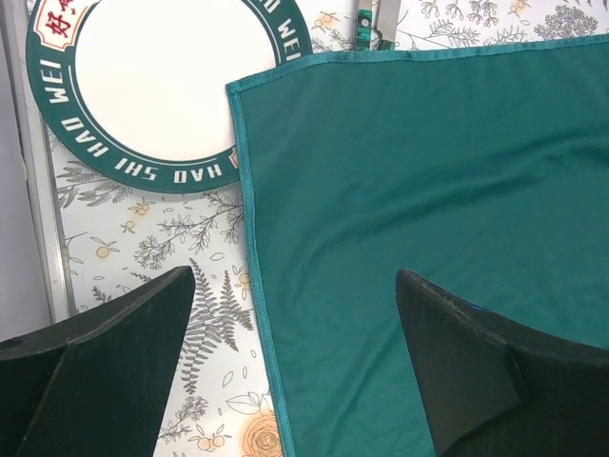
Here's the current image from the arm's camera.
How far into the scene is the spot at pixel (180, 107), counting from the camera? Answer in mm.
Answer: 280 millimeters
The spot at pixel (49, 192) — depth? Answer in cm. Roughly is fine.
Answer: 27 centimeters
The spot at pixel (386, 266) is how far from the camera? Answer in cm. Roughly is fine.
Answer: 30 centimeters
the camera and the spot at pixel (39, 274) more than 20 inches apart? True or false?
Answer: false
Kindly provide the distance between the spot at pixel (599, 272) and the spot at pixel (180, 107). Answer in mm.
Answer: 392 millimeters
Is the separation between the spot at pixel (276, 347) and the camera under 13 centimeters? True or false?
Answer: false
